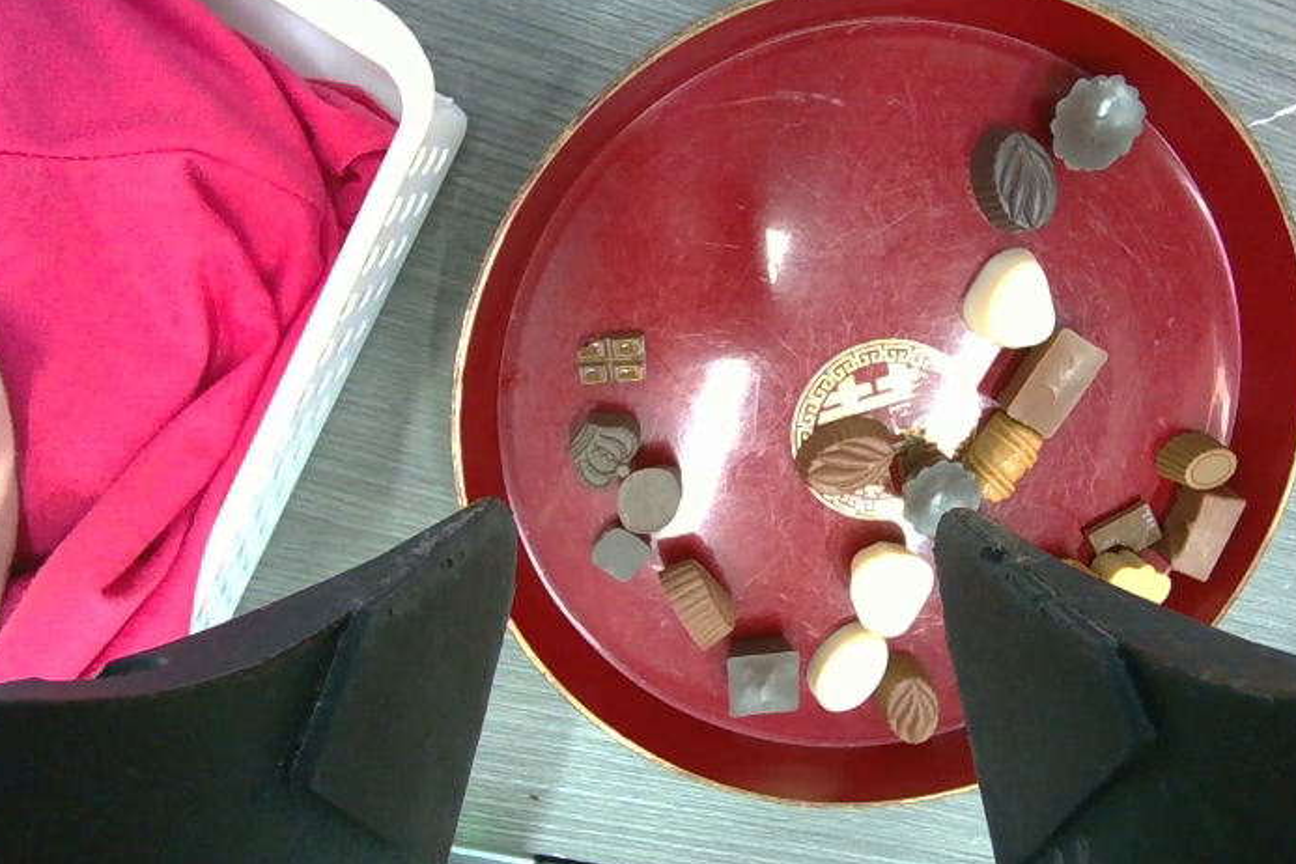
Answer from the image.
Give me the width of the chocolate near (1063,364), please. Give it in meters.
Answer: About 0.025m across.
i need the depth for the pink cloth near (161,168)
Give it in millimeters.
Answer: Around 193mm.
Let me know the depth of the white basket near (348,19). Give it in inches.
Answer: Close to 6.9in.
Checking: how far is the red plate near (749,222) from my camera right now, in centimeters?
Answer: Roughly 27.5cm from the viewpoint.
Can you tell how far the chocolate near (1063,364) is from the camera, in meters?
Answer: It's about 0.283m away.
